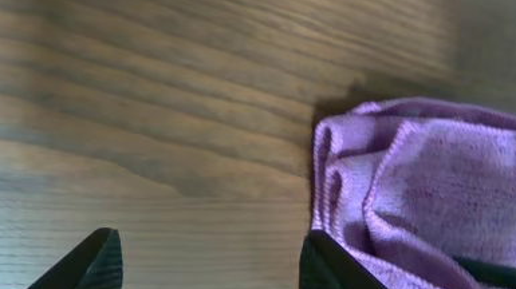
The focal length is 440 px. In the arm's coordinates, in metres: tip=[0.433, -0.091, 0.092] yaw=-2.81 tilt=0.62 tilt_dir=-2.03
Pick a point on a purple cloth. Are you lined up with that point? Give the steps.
Purple cloth: at (434, 169)
Spot straight below the gripper: (96, 167)
Offset right in the image ~ 0.157 m
Offset up in the image ~ -0.005 m
Image right, in the arm's axes = (cos(yaw), sin(yaw)) = (cos(-2.81), sin(-2.81)) = (-0.946, -0.326)
Image up, in the arm's axes = (-sin(yaw), cos(yaw)) = (0.326, -0.946)
Move = offset right * image right + offset up * image up = 0.157 * (-0.946, -0.326) + (-0.005) * (0.326, -0.946) = (-0.150, -0.046) m
Target = tip + move = (0.433, -0.091) + (-0.150, -0.046) = (0.283, -0.137) m
Length of the move = sqrt((-0.150)**2 + (-0.046)**2) = 0.157 m
Lined up (within 0.02 m)? 0.157 >= 0.02, so no
